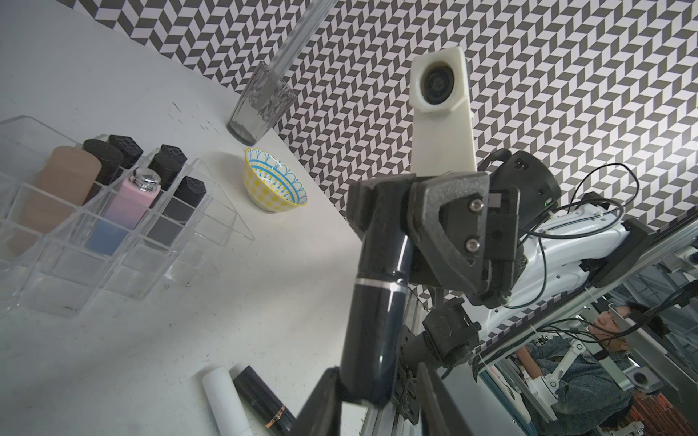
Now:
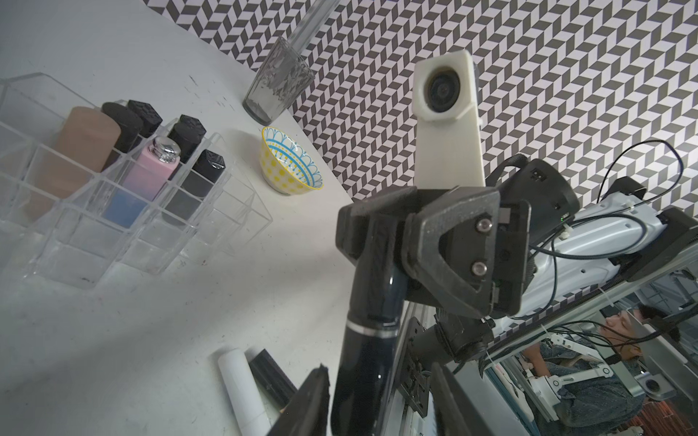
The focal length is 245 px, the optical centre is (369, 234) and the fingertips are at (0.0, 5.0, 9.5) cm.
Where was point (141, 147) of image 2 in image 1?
[122, 179]
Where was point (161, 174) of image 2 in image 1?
[142, 203]
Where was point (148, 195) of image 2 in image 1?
[129, 224]
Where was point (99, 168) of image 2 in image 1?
[80, 201]
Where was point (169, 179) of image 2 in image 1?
[150, 207]
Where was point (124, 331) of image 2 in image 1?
[107, 356]
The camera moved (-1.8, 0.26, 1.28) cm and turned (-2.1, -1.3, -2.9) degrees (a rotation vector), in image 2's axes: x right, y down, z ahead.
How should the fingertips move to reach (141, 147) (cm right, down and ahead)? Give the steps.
In image 1: (122, 179)
Lens distortion: small, but non-square pixels can throw off triangulation
Estimated depth: about 17.5 cm
Right of the camera: about -16.4 cm
Down from the camera: about -5.8 cm
From the fingertips = (right, down, depth) - fingertips = (-16.4, -5.8, 17.5) - (0.0, 5.0, 9.5) = (-16.4, -10.8, 8.0) cm
Between the fingers? no
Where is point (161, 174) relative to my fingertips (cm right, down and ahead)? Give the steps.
In image 1: (142, 203)
Lens distortion: small
Without the rotation = (142, 203) rotated by (2.1, 1.3, 2.9) degrees = (153, 183)
Disparity in y = 183 - 174 = 9 px, too small to triangulate
Estimated depth: about 18.5 cm
Right of the camera: about -15.9 cm
Down from the camera: about -4.2 cm
From the fingertips = (right, down, depth) - fingertips = (-15.9, -4.2, 18.5) - (0.0, 5.0, 9.5) = (-15.9, -9.2, 9.0) cm
Between the fingers? no
